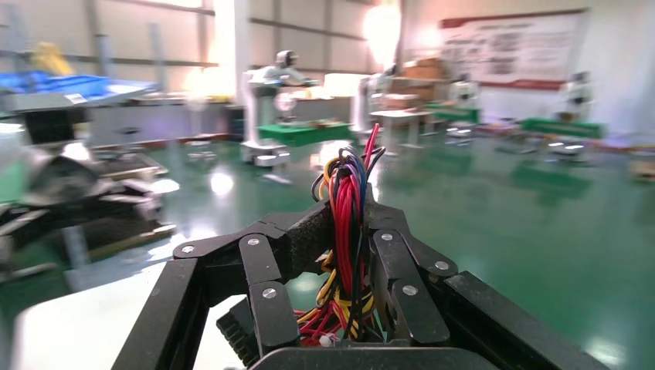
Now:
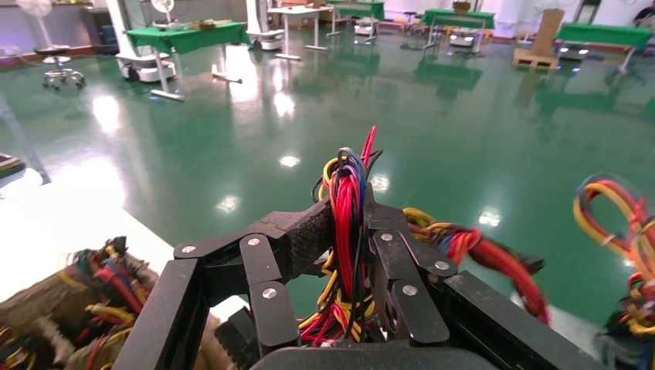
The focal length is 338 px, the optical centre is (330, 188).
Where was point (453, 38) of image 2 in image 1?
[553, 145]
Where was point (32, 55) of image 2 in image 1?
[183, 139]
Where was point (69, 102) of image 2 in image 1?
[202, 178]
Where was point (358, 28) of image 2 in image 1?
[452, 130]
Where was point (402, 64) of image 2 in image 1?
[498, 167]
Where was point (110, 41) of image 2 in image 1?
[238, 131]
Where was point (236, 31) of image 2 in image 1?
[343, 130]
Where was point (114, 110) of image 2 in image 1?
[233, 188]
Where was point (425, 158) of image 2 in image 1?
[528, 270]
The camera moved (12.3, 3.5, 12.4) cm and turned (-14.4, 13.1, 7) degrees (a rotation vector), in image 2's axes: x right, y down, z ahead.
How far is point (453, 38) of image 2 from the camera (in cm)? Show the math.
Match in image 1: (553, 145)
Lens distortion: small
With the camera's turn undone = (553, 145) rotated by (14.4, -13.1, -7) degrees = (455, 42)
Disparity in y = 42 - 38 = 4 px, too small to triangulate
Depth by eye: about 573.2 cm
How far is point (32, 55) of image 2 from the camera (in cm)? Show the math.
Match in image 1: (183, 139)
Lens distortion: small
With the camera's turn undone = (183, 139) rotated by (14.4, -13.1, -7) degrees = (51, 61)
Disparity in x = 51 - 32 = 19 px
Pixels from centre = 51 - 330 = -279 px
Depth = (focal length * move right - pixels from centre * move ahead) / disparity = (338 * 12.3 - (-279) * 12.4) / 19 = (4157.4 - (-3459.6)) / 19 = 7617 / 19 = 400.9 cm
